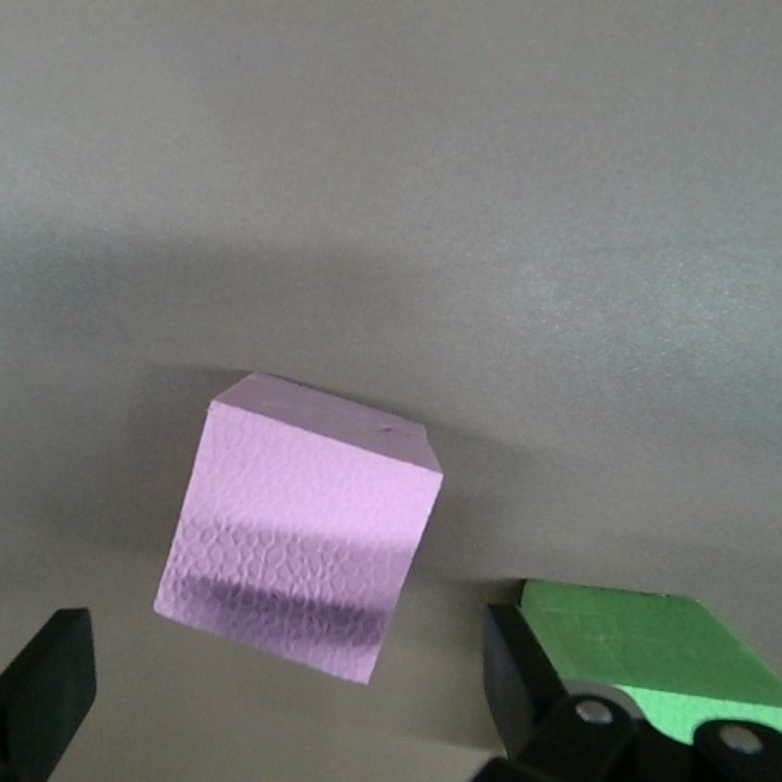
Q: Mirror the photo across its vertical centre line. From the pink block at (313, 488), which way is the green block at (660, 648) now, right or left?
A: Left.
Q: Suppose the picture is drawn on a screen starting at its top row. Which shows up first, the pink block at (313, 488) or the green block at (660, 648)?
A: The pink block.
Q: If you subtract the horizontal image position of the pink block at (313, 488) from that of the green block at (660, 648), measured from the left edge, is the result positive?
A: Yes.
